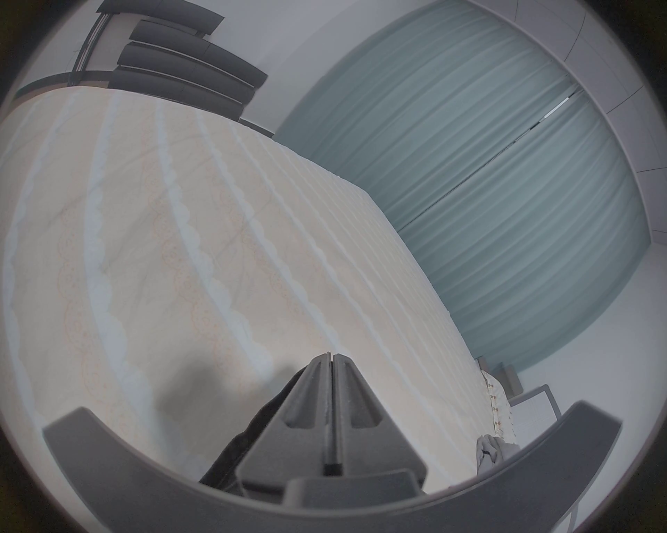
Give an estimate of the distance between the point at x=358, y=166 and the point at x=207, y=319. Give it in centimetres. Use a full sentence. In the real scene, the point at x=358, y=166 and the point at x=207, y=319 are separated by 154.1 centimetres, point to point.
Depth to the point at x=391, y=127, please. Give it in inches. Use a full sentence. Measured from the camera, the point at x=391, y=127 is 46.0 inches away.
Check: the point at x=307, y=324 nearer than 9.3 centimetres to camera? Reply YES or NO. NO
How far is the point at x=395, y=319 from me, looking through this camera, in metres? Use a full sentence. Along the camera's viewing axis, the point at x=395, y=319 is 0.320 metres out.
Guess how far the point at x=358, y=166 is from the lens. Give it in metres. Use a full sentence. The point at x=358, y=166 is at a depth of 1.352 metres.
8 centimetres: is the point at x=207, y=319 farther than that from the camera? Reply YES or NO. YES
